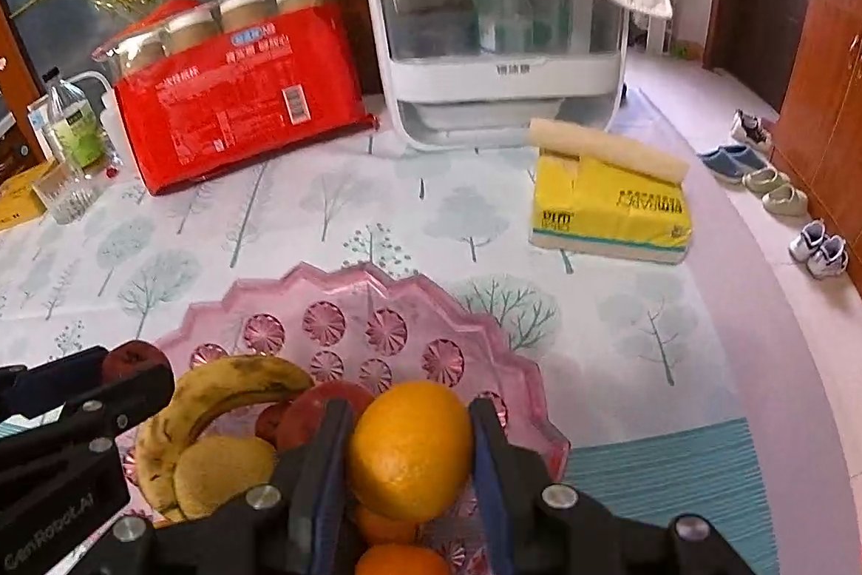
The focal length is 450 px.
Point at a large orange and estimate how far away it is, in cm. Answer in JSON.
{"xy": [409, 459], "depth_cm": 9.5}
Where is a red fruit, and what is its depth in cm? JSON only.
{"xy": [302, 419], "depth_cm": 22.6}
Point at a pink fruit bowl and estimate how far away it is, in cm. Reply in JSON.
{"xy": [360, 325], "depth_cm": 28.9}
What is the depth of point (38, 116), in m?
0.560
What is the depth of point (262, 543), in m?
0.069
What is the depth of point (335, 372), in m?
0.292
